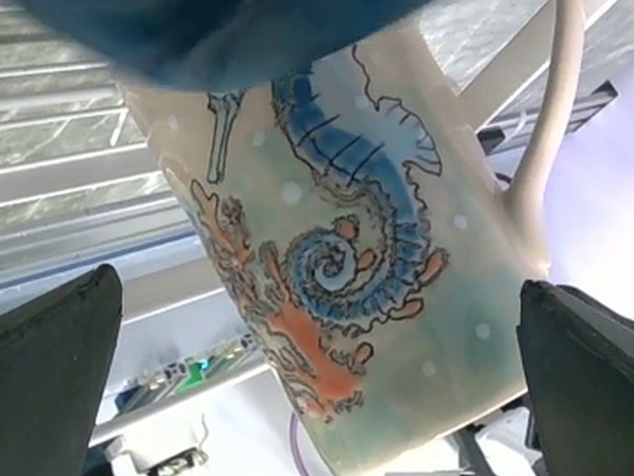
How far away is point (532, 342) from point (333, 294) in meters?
0.05

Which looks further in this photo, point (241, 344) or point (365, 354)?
point (241, 344)

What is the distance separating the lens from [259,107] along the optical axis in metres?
0.17

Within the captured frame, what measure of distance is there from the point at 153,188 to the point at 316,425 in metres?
0.28

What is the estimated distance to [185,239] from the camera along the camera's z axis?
1.736ft

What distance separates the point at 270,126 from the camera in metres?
0.17

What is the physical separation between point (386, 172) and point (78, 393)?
8.2cm

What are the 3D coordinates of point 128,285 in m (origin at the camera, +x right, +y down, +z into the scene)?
(-0.150, 0.038, 0.563)

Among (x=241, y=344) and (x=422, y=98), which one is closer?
(x=422, y=98)

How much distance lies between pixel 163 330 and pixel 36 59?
51.0 centimetres

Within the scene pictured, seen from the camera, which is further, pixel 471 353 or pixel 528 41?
pixel 528 41

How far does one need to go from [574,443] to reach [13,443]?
3.49 inches

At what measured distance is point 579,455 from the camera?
0.11m

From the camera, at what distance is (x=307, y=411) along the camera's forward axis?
173mm

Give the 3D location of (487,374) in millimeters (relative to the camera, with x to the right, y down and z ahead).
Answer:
(39, 31, 159)

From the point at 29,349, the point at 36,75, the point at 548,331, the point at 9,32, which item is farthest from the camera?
the point at 36,75

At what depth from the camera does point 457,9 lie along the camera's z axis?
1.295ft

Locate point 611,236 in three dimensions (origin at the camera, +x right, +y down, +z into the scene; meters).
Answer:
(0.351, -0.002, 0.808)

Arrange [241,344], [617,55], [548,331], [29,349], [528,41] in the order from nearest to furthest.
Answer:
[29,349], [548,331], [528,41], [617,55], [241,344]

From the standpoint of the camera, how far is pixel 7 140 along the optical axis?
1.009ft

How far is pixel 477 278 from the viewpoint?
0.526ft

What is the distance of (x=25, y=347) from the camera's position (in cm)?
10.9
